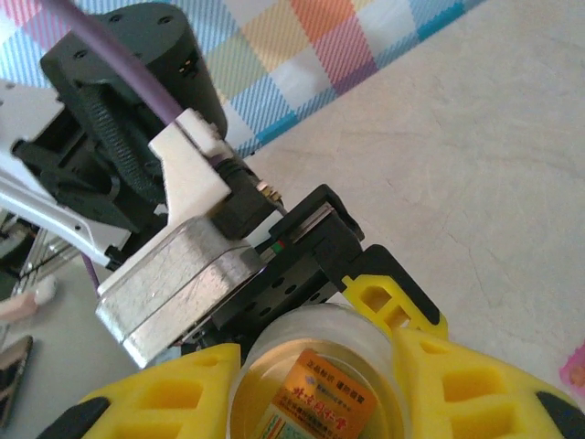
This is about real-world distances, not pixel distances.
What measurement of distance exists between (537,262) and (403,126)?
25.1 centimetres

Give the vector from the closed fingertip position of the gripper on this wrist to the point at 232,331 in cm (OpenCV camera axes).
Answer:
(-2.6, 1.4, 6.7)

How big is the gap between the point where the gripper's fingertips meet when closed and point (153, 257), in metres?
0.045

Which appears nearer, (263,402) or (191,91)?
(263,402)

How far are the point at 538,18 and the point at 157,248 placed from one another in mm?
595

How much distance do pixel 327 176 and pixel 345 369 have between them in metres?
0.447

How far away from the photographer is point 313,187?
0.510 meters

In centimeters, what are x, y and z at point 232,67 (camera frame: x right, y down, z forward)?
(-9.4, -26.1, 60.8)

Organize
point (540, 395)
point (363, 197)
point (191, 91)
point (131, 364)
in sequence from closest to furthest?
1. point (540, 395)
2. point (191, 91)
3. point (363, 197)
4. point (131, 364)

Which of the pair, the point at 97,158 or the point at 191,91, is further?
the point at 97,158

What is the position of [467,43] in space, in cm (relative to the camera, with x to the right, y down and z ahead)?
(26.2, -25.9, 51.9)

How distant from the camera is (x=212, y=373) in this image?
70 mm

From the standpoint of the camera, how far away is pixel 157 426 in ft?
0.177

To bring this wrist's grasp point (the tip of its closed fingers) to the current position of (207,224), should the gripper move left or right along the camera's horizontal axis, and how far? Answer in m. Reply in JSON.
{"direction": "left", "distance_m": 0.024}

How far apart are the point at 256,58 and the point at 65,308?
22.59 inches

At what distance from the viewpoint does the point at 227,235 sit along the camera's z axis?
104 millimetres

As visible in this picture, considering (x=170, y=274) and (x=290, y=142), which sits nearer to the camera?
(x=170, y=274)

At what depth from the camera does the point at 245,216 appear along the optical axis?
0.339 feet

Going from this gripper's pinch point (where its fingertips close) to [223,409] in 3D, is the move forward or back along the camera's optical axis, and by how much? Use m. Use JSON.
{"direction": "back", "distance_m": 0.033}

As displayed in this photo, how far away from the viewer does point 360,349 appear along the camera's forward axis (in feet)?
0.253

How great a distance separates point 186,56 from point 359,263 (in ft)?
0.359

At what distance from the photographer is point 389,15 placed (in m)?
0.611

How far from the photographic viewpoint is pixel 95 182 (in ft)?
0.729

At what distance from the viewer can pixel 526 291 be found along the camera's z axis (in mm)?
297

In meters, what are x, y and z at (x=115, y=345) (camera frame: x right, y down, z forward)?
(-0.256, 0.184, 0.528)

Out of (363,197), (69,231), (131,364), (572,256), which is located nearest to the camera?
(572,256)

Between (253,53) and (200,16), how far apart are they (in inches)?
3.89
